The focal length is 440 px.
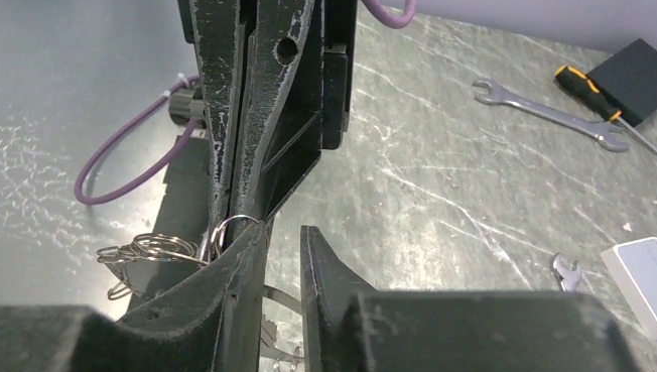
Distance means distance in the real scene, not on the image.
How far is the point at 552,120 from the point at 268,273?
1.491 ft

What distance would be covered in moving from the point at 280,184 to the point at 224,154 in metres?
0.037

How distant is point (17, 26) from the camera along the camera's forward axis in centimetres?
53.6

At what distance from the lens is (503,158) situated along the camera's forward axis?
57.9 centimetres

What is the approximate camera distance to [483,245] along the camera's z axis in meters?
0.511

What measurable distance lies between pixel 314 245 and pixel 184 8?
118 mm

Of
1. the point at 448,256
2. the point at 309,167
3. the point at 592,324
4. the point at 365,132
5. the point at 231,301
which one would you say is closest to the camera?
the point at 592,324

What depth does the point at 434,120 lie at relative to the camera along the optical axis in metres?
0.591

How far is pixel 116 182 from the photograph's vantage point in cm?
46.0

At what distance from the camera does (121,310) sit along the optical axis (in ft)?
1.313

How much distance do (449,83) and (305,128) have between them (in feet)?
1.627

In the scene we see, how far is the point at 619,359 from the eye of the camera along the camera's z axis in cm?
3.2

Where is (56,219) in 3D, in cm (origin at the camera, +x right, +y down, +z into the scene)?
(-27.8, 3.4, 42.9)

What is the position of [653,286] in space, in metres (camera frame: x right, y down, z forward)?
(0.357, 0.111, 0.502)

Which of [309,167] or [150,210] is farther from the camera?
[150,210]

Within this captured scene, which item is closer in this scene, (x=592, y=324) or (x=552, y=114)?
(x=592, y=324)

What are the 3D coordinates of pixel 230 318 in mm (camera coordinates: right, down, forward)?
(-17, 23, 76)

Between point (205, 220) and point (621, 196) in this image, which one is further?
point (621, 196)

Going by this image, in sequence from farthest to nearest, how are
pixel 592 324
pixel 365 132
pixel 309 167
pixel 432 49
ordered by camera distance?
1. pixel 432 49
2. pixel 365 132
3. pixel 309 167
4. pixel 592 324

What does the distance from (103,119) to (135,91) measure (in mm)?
54

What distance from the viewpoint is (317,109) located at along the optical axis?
0.192 metres

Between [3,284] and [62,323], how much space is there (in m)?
0.465

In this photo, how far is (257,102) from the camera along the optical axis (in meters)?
0.154
